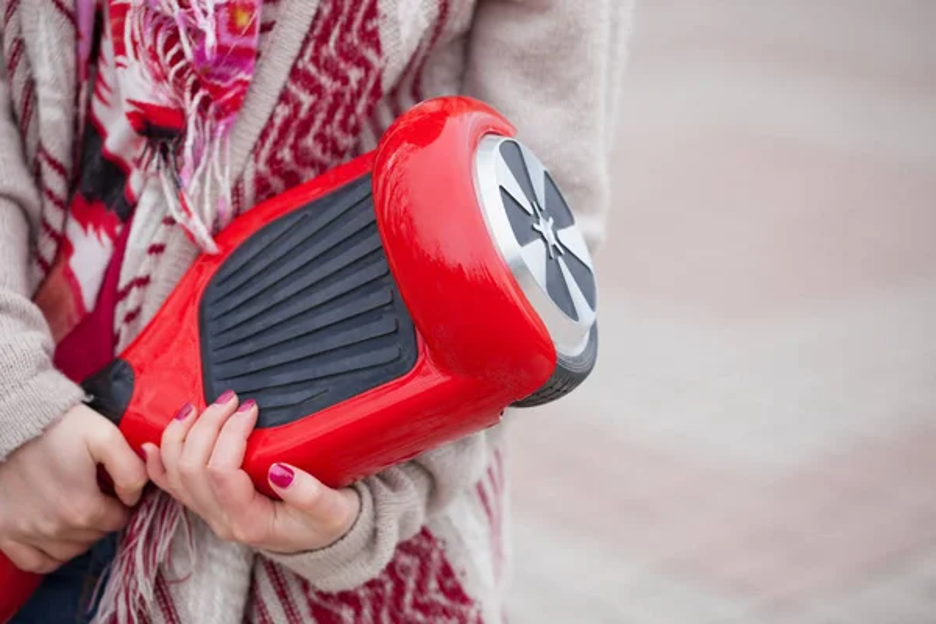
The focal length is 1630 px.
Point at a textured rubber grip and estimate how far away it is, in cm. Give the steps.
Location: (306, 312)
Edge pixels: (247, 397), (368, 175)
Span in the image = sqrt((368 - 247)^2 + (397 - 175)^2) = 253 px
Physical span ≈ 15.5 cm
Depth = focal length * physical span / span in the image = 1630 * 15.5 / 253 = 99.9 cm
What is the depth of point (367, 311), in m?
0.981
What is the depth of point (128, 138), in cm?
106.8
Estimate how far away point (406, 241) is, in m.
0.923
